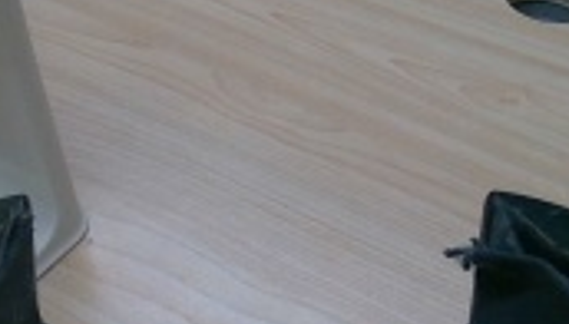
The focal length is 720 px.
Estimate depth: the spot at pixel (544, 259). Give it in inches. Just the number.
3.5
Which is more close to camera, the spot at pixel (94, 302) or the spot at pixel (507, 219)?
spot at pixel (507, 219)
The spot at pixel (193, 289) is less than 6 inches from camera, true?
No
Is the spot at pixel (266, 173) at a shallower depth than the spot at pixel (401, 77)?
Yes
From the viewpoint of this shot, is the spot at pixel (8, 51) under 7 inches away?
No
